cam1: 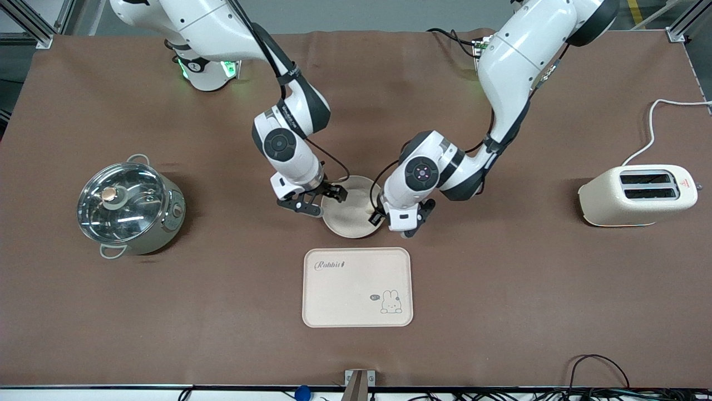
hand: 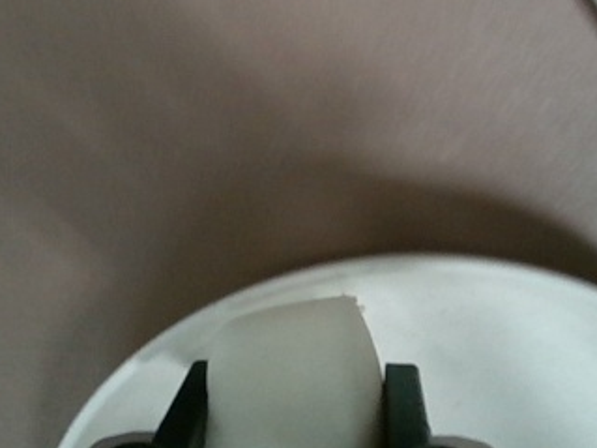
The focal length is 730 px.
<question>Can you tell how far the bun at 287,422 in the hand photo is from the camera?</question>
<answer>13.4cm.</answer>
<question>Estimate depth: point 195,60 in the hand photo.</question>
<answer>16.8cm.</answer>
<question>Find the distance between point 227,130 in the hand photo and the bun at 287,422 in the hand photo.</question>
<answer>7.3cm.</answer>
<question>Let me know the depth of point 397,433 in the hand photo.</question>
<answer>13.2cm.</answer>
